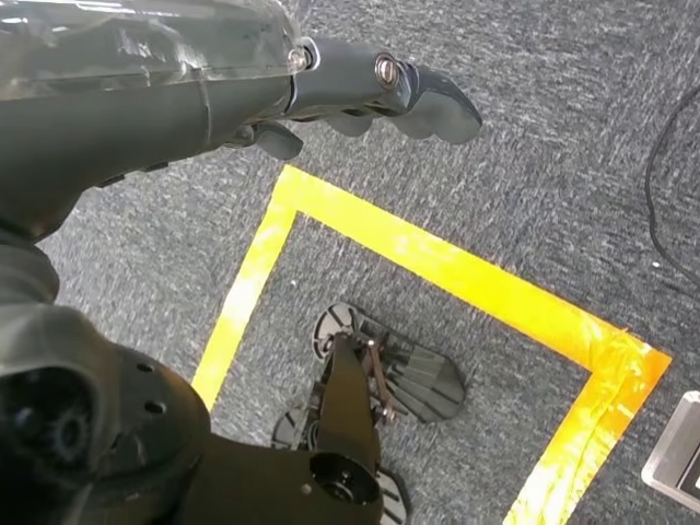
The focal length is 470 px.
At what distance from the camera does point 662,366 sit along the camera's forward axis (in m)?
0.517

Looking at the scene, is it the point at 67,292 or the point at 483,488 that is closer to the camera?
the point at 483,488

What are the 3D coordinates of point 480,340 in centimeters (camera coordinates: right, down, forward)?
(16.9, 10.1, 60.9)

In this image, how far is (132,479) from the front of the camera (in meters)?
0.161

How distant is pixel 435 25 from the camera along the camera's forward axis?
663 mm

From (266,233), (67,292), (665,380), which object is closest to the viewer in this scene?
(665,380)

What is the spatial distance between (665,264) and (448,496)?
0.391 metres

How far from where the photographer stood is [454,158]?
0.640 metres

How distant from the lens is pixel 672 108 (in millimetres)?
525

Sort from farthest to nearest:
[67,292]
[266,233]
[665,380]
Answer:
[67,292], [266,233], [665,380]

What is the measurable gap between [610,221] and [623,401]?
0.208m

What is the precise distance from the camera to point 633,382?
1.735 ft

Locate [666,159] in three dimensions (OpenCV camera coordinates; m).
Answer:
(0.358, -0.117, 0.525)

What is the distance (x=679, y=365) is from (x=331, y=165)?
51.9 cm

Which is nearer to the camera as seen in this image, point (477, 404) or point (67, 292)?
point (477, 404)

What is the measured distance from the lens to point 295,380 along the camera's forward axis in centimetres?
74.4

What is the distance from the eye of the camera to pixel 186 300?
2.838 feet

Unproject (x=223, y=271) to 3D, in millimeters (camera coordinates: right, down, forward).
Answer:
(-220, 16, 826)

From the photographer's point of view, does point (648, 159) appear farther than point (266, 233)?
No

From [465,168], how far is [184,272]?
538mm

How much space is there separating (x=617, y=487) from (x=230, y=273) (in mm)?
632

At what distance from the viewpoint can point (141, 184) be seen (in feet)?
3.068

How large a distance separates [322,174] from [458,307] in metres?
0.295
